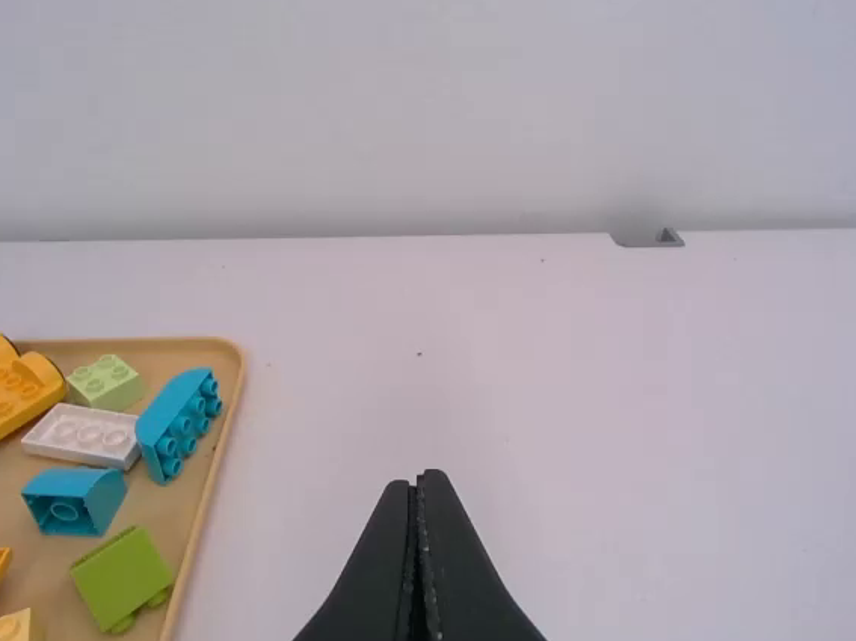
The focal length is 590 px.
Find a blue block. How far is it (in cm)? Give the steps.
Location: (178, 417)
Edges: (146, 464), (209, 370)
Size in the image = sqrt((209 - 146)^2 + (464 - 370)^2) = 113 px
True size ≈ 6.2 cm
Distance from the camera = focal length * true size / size in the image = 590 * 6.2 / 113 = 32.4 cm
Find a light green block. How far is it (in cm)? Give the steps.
Location: (107, 385)
Edges: (68, 383), (144, 383)
Size in the image = 144 - 68 = 76 px
True size ≈ 4.4 cm
Distance from the camera = focal length * true size / size in the image = 590 * 4.4 / 76 = 34.2 cm
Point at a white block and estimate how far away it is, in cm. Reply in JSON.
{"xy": [80, 435], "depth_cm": 33.2}
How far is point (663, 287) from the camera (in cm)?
49.5
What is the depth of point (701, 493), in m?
0.321
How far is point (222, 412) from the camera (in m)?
0.366
